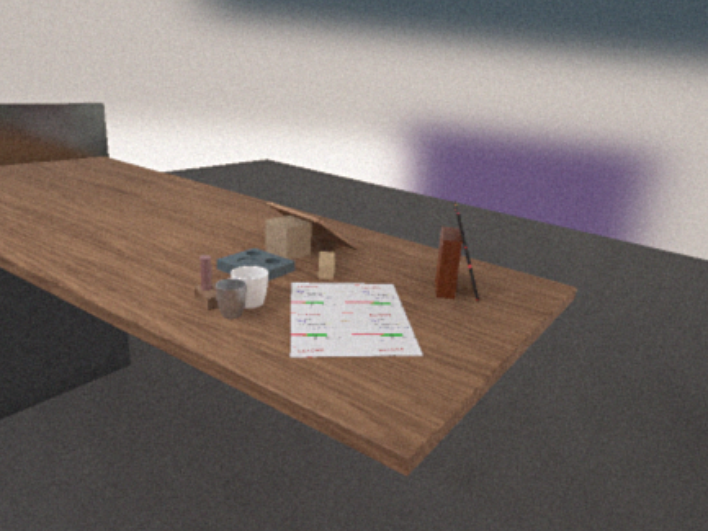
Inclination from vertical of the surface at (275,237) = 0°
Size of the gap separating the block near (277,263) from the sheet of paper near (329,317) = 0.04 meters
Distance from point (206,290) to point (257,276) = 0.09 meters
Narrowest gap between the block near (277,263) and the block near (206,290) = 0.09 meters
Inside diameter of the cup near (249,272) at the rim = 0.06 meters
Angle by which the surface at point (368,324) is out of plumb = 90°
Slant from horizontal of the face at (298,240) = 90°
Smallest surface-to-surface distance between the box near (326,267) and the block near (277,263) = 0.05 meters
